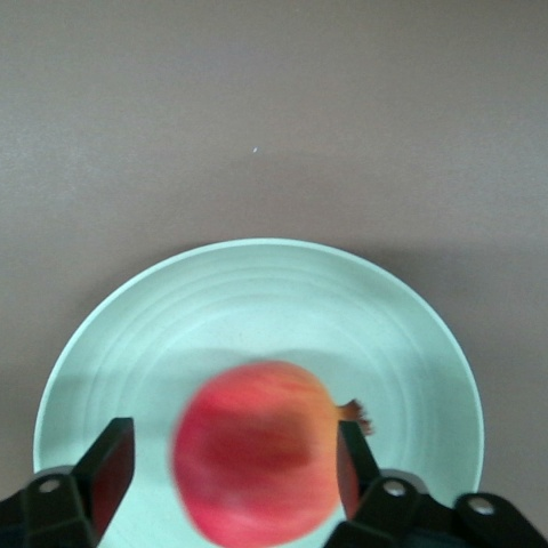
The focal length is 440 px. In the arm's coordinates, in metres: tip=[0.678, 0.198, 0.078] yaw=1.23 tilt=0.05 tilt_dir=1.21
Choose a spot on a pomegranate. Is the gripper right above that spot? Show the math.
Pomegranate: pixel (256, 434)
Where the gripper would land: (238, 436)
Error right in the image ≈ 0.006 m
Error up in the image ≈ 0.003 m
Image right, in the arm's axes = (cos(yaw), sin(yaw)) = (cos(1.23), sin(1.23)) = (0.334, 0.942)
Image up, in the arm's axes = (-sin(yaw), cos(yaw)) = (-0.942, 0.334)
Move = error right · image right + error up · image up = 0.006 · (0.334, 0.942) + 0.003 · (-0.942, 0.334) = (-0.001, 0.007) m
Target = tip + move = (0.678, 0.198) + (-0.001, 0.007) = (0.677, 0.205) m
Length of the move = √((-0.001)² + 0.007²) = 0.007 m
Lined up (within 0.02 m)? 0.007 < 0.02, so yes
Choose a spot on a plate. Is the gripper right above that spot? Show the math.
Plate: pixel (217, 307)
Where the gripper would land: (238, 436)
Error right in the image ≈ -0.010 m
Error up in the image ≈ 0.036 m
Image right, in the arm's axes = (cos(yaw), sin(yaw)) = (cos(1.23), sin(1.23)) = (0.334, 0.942)
Image up, in the arm's axes = (-sin(yaw), cos(yaw)) = (-0.942, 0.334)
Move = error right · image right + error up · image up = -0.010 · (0.334, 0.942) + 0.036 · (-0.942, 0.334) = (-0.037, 0.003) m
Target = tip + move = (0.678, 0.198) + (-0.037, 0.003) = (0.641, 0.201) m
Length of the move = √((-0.037)² + 0.003²) = 0.037 m
Lined up (within 0.02 m)? 0.037 ≥ 0.02, so no
